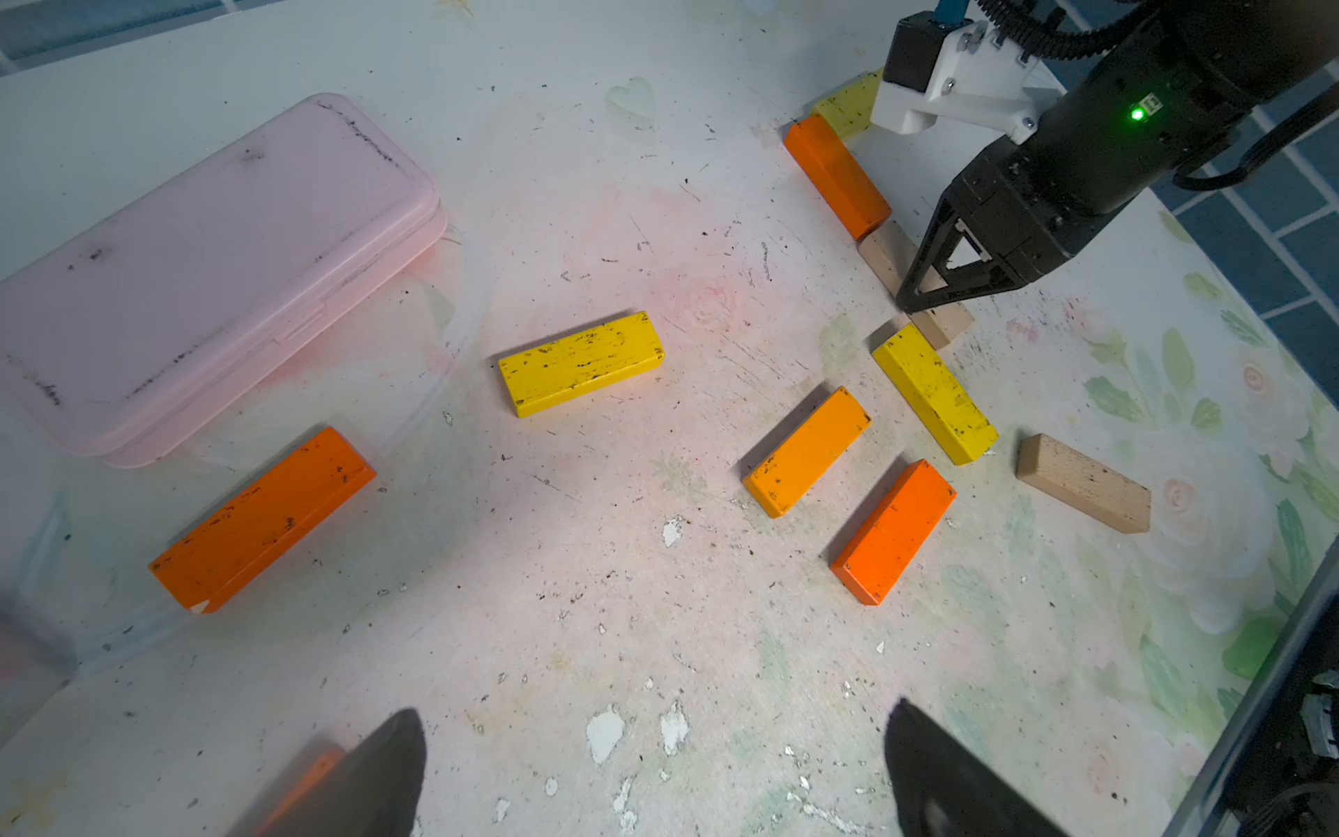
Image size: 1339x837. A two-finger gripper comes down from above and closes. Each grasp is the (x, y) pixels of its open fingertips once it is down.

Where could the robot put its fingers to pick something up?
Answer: [[1075, 534], [1079, 444]]

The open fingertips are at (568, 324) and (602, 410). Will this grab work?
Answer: Yes

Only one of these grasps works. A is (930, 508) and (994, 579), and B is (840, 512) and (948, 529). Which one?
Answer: B

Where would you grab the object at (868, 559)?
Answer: [[858, 497], [918, 564]]

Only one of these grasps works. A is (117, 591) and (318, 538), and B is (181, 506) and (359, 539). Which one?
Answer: B

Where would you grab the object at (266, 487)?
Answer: [[243, 477], [314, 560]]

